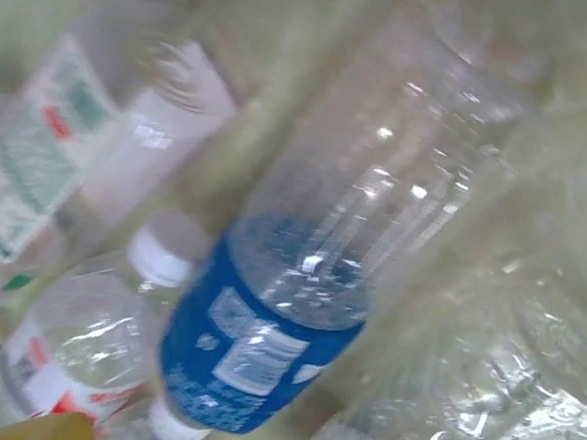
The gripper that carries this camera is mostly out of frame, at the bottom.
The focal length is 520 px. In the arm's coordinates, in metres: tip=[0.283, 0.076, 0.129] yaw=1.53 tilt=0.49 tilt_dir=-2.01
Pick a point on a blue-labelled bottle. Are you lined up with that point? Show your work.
Blue-labelled bottle: pixel (267, 336)
Spot straight below the gripper: (492, 252)
Offset right in the picture ≈ -0.060 m
Offset up in the picture ≈ -0.018 m
Picture right, in the arm's axes = (cos(yaw), sin(yaw)) = (cos(1.53), sin(1.53)) = (0.041, 0.999)
Picture up, in the arm's axes = (-sin(yaw), cos(yaw)) = (-0.999, 0.041)
Move = offset right × picture right + offset up × picture up = -0.060 × (0.041, 0.999) + (-0.018) × (-0.999, 0.041) = (0.016, -0.061) m
New position = tip + move = (0.283, 0.076) + (0.016, -0.061) = (0.299, 0.015) m
Distance to move = √(0.016² + (-0.061)²) = 0.063 m
Lined up (within 0.02 m)? 0.063 ≥ 0.02, so no
